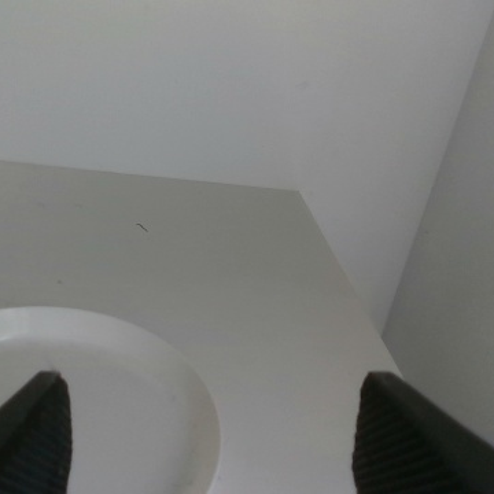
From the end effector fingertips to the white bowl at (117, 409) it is twenty-three centimetres.
